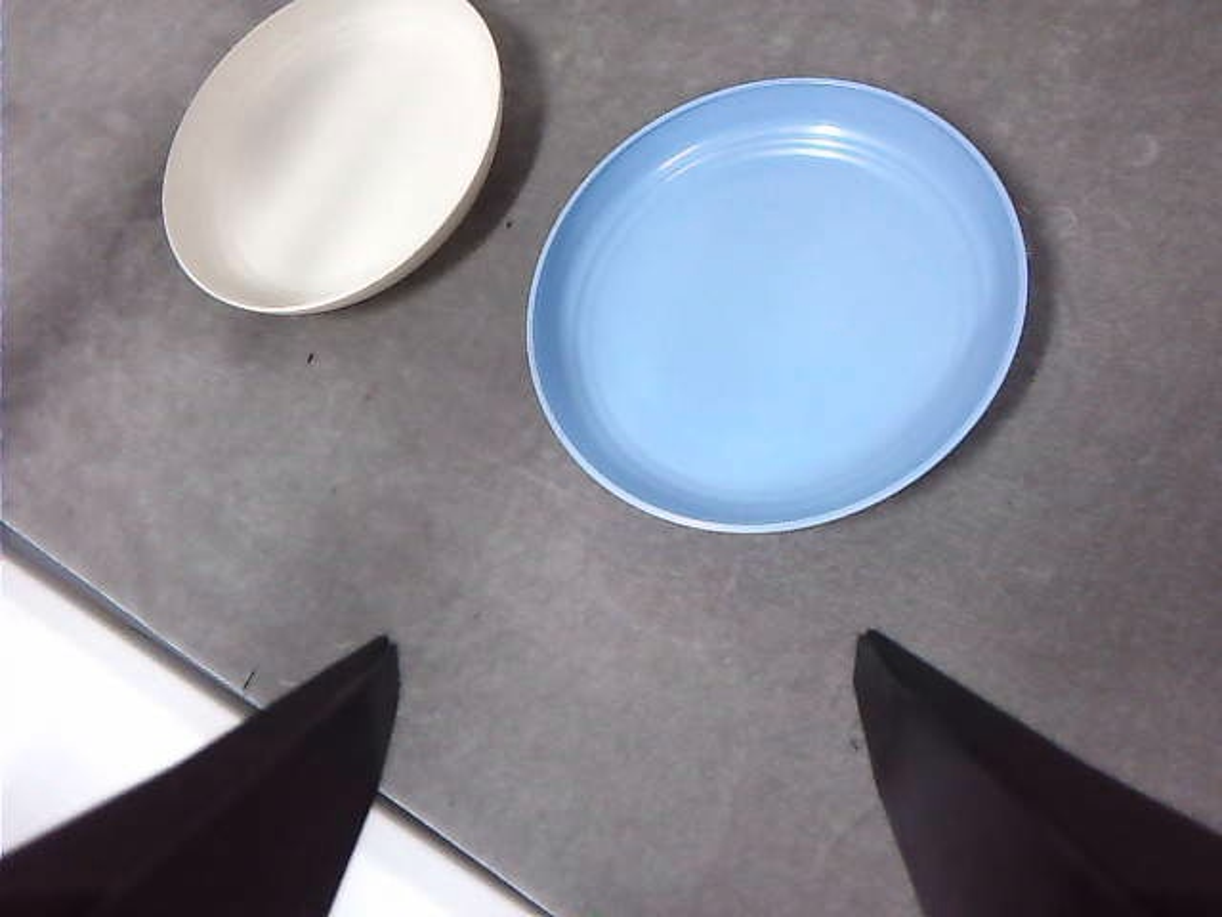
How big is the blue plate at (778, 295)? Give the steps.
Physical size ≈ 19.9 cm
Edge pixels: (549, 419), (1005, 191)
Size in the image = √((1005 − 549)² + (419 − 191)²) = 510 px
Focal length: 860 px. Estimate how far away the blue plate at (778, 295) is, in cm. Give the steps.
Depth = focal length × physical size ÷ size in the image = 860 × 19.9 ÷ 510 = 33.6 cm
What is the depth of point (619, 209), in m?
0.40
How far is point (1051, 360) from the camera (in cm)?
33.3
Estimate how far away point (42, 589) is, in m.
0.45
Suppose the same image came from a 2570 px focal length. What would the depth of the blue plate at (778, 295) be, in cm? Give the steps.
Depth = focal length × physical size ÷ size in the image = 2570 × 19.9 ÷ 510 = 100.3 cm
